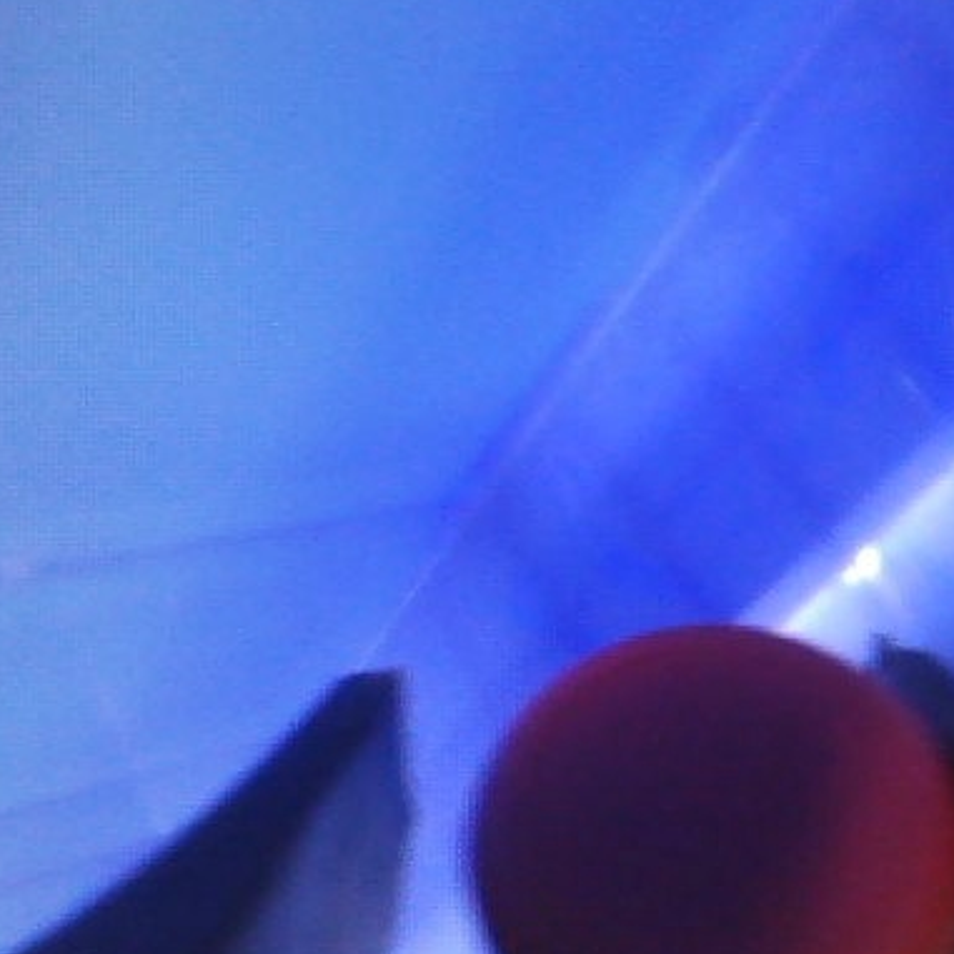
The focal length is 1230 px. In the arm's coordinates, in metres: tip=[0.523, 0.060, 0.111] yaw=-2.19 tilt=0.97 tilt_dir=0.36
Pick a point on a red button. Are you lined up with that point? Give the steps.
Red button: at (724, 832)
Where the gripper would land, going straight down: (642, 755)
Gap right in the image ≈ 0.022 m
Gap up in the image ≈ -0.002 m
Image right, in the arm's axes = (cos(yaw), sin(yaw)) = (cos(-2.19), sin(-2.19)) = (-0.580, -0.814)
Image up, in the arm's axes = (-sin(yaw), cos(yaw)) = (0.814, -0.580)
Move = gap right × image right + gap up × image up = 0.022 × (-0.580, -0.814) + (-0.002) × (0.814, -0.580) = (-0.014, -0.017) m
Target = tip + move = (0.523, 0.060) + (-0.014, -0.017) = (0.509, 0.043) m
Length of the move = √((-0.014)² + (-0.017)²) = 0.022 m
Lined up (within 0.02 m)? 0.022 ≥ 0.02, so no
